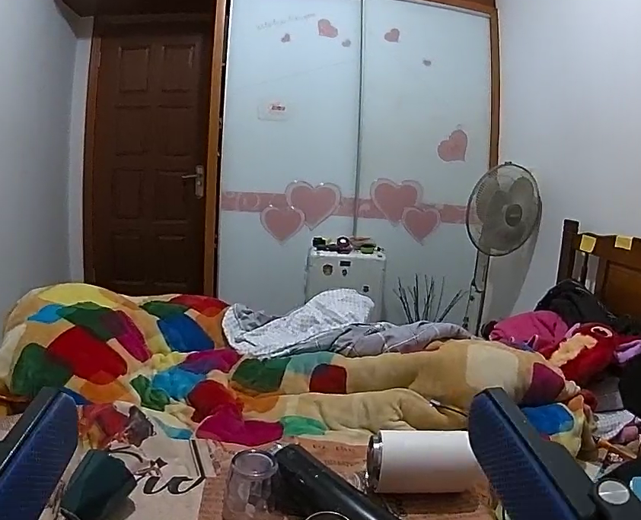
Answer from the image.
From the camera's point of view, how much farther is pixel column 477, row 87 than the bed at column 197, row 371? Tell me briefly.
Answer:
It's 1.40 m farther away.
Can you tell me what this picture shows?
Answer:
A bedroom with a rumpled, colorful patchwork-style blanket on a bed, a standing fan, a dark brown door and a sliding wardrobe decorated with pink hearts, seen past two blue gripper fingers.
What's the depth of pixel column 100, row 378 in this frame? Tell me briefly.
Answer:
Somewhere near 0.85 m.
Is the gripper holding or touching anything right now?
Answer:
No, it doesn't appear to be holding anything.
